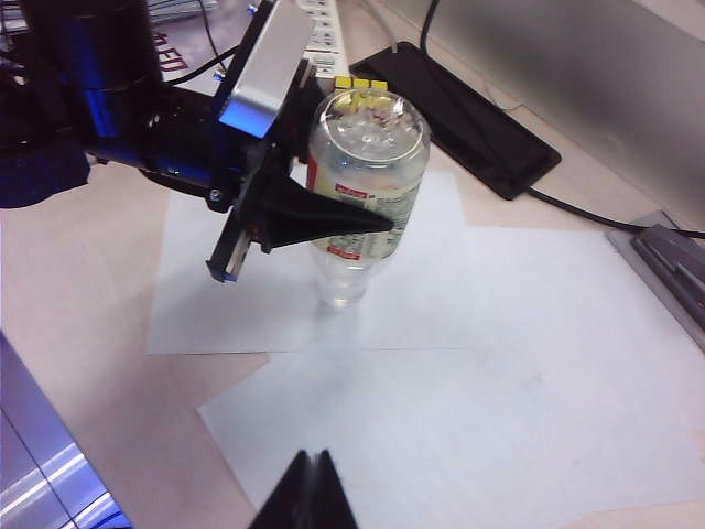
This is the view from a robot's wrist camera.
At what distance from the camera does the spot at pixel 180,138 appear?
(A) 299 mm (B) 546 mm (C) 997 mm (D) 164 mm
A

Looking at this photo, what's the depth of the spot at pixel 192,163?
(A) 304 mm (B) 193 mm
A

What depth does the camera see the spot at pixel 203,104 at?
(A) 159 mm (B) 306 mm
B

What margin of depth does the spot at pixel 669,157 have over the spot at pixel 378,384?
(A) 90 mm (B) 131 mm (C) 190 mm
B

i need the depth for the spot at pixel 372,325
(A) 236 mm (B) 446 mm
B

